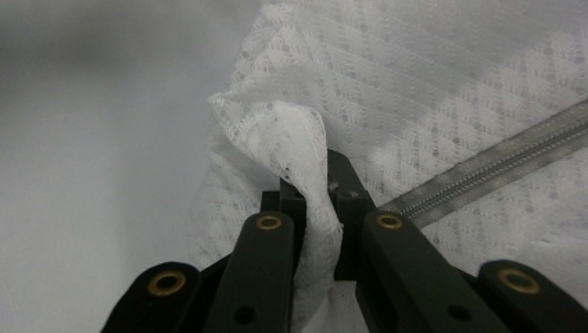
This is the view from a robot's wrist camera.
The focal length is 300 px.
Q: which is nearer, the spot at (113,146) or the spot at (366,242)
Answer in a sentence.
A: The spot at (366,242) is nearer.
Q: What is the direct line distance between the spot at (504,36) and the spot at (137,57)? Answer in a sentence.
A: They're about 19.0 cm apart.
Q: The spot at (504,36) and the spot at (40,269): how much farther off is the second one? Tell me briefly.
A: Around 2.6 cm, I think.
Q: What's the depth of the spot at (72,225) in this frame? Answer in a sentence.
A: The camera is 14.0 cm from the spot at (72,225).
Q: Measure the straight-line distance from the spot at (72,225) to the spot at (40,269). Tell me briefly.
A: Looks like 2.1 cm.
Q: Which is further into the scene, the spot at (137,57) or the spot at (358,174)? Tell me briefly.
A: Farther: the spot at (137,57)
